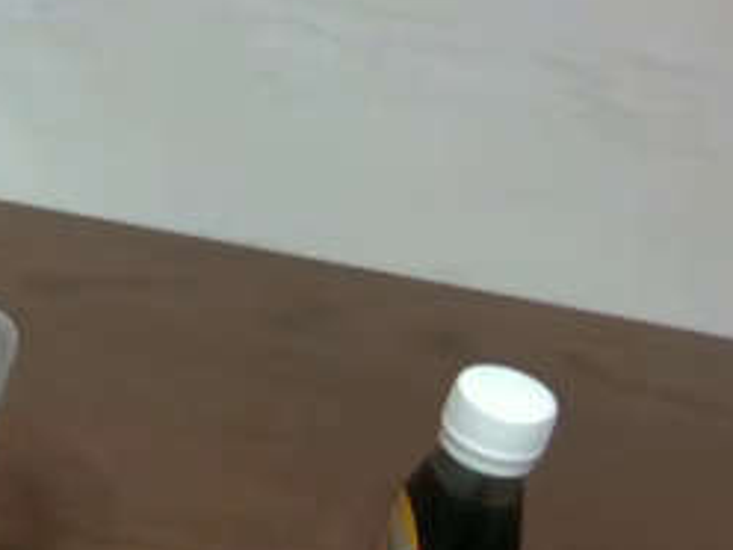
* **range to the surface at x=335, y=84:** 57.4 centimeters
* **range to the surface at x=373, y=167:** 59.6 centimeters
* **range to the surface at x=193, y=25:** 55.3 centimeters
